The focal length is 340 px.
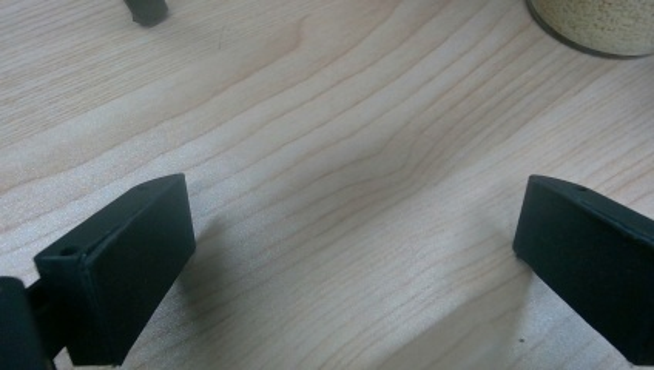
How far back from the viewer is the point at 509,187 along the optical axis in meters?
0.139

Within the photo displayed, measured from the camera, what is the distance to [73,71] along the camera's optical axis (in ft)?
0.508

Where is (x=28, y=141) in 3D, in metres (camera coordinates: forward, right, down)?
(0.143, -0.128, -0.019)

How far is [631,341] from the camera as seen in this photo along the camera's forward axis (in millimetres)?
67

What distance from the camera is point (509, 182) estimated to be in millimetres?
140

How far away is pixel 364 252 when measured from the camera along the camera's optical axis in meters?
0.130

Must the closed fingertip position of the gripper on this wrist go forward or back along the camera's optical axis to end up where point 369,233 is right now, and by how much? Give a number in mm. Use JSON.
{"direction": "forward", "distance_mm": 20}

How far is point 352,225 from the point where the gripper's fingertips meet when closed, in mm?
26

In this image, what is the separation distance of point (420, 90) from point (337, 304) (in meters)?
0.101

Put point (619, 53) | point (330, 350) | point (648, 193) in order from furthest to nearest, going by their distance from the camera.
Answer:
point (619, 53)
point (648, 193)
point (330, 350)

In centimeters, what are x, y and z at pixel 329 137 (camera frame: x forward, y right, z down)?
(14.6, 0.1, -2.1)

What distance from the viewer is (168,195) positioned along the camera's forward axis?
0.084 meters

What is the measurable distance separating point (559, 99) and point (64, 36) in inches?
9.37

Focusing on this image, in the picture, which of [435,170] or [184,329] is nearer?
[184,329]

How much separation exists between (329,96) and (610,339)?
0.125 m

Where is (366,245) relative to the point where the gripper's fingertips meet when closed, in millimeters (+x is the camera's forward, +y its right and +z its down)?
(19, 5, 22)

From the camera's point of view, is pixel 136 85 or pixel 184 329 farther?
pixel 136 85

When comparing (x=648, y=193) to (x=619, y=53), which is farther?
(x=619, y=53)

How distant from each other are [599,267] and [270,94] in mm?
131

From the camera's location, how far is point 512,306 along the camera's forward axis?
12.3 centimetres

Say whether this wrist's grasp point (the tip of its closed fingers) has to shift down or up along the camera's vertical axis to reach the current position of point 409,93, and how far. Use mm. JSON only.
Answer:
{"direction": "up", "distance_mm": 44}

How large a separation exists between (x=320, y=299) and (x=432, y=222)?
5.3 cm

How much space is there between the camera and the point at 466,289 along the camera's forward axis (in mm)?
125

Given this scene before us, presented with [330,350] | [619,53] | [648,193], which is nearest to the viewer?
[330,350]

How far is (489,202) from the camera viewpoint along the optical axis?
13.7 cm

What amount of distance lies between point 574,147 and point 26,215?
230mm

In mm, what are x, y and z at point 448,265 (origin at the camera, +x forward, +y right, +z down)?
(128, 46, 31)
